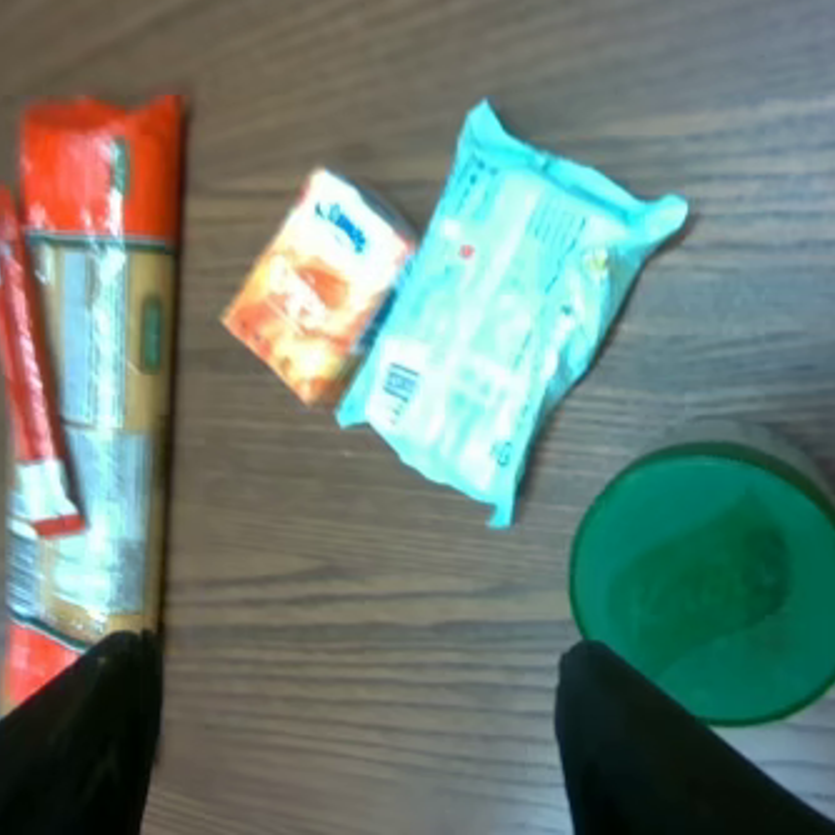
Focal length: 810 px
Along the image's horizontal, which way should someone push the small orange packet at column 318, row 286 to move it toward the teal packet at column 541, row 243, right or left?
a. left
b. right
b.
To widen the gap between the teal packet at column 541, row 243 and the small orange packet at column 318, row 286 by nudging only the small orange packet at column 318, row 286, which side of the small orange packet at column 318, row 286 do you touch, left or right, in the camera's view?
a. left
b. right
b.
